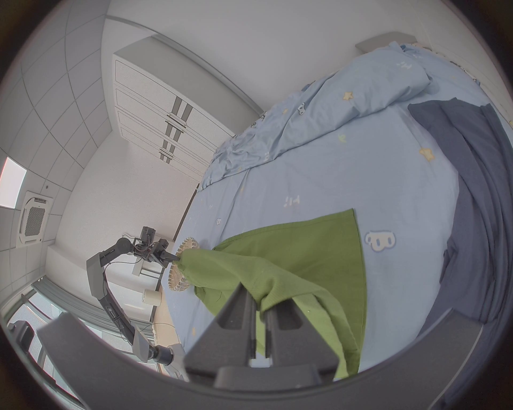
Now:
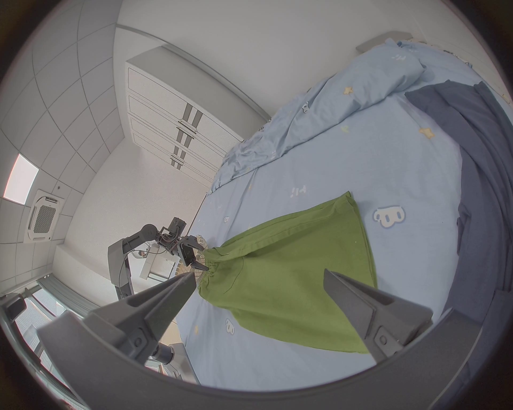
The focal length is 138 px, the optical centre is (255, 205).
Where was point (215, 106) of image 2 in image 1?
[206, 99]
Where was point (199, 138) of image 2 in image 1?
[189, 132]
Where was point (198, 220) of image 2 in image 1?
[189, 218]
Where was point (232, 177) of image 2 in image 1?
[223, 176]
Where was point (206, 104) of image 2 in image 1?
[197, 97]
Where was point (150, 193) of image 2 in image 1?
[139, 187]
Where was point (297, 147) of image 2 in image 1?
[291, 150]
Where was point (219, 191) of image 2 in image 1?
[210, 189]
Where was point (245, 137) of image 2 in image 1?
[236, 132]
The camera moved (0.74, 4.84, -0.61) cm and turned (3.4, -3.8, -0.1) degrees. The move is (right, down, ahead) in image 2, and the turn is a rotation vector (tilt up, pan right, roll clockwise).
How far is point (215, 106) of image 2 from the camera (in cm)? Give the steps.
In image 1: (206, 99)
Lens distortion: too large to triangulate
Estimated depth ≈ 113.0 cm
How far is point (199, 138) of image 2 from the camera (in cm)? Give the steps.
In image 1: (189, 132)
Lens distortion: too large to triangulate
Estimated depth ≈ 142.2 cm
